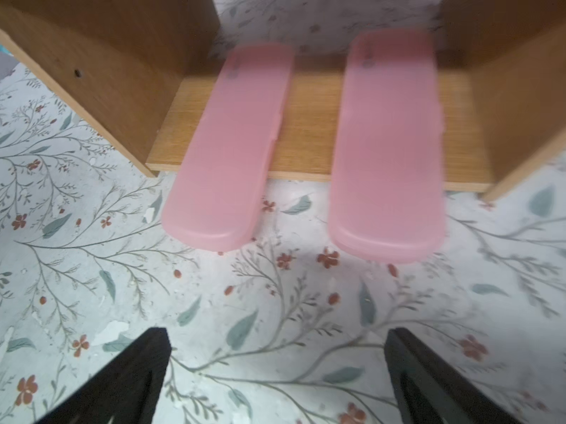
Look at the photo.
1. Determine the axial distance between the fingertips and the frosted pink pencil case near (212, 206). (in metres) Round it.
0.11 metres
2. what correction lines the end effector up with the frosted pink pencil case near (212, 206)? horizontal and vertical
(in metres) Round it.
left by 0.05 metres / up by 0.01 metres
